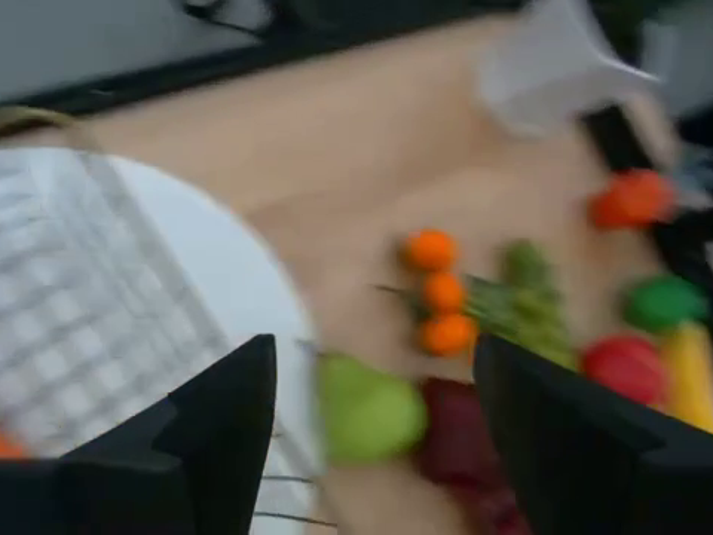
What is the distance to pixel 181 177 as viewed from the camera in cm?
37.0

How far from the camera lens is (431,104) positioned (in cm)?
51.6

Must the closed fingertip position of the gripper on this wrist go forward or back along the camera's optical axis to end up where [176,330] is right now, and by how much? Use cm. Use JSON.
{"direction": "forward", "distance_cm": 22.8}

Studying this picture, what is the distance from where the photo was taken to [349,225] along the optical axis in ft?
1.416

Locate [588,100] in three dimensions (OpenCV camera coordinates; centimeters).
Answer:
(23.4, -16.9, 49.9)

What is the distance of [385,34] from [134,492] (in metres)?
0.529

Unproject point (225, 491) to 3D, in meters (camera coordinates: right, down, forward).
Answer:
(-0.020, 0.033, 0.070)

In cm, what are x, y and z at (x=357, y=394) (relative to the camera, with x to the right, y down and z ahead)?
(0.0, 8.9, 33.6)

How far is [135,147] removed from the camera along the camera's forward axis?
1.175ft

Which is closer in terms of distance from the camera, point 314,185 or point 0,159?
point 0,159

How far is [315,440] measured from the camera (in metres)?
0.366

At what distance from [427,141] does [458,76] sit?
0.345 feet

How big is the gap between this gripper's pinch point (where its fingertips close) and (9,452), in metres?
0.254

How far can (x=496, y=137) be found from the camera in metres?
0.551

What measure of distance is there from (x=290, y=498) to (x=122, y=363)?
6.07 inches

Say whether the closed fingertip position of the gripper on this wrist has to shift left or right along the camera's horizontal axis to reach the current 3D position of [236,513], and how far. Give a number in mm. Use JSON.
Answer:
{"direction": "left", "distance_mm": 23}

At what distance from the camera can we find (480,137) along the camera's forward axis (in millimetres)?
538

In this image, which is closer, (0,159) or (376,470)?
(0,159)

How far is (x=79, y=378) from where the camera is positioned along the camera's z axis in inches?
11.88

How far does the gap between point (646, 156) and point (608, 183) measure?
0.078 meters

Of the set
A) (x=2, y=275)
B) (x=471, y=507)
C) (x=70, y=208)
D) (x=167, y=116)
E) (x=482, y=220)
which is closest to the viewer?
(x=2, y=275)

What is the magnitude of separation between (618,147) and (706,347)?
27.7 cm

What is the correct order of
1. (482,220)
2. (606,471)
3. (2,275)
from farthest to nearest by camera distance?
(482,220), (2,275), (606,471)

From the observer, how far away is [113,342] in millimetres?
316

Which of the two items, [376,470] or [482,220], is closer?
[376,470]

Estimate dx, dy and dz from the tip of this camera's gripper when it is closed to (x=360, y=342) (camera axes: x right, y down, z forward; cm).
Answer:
(-0.1, 4.3, 29.8)

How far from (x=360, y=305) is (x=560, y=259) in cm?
26.4
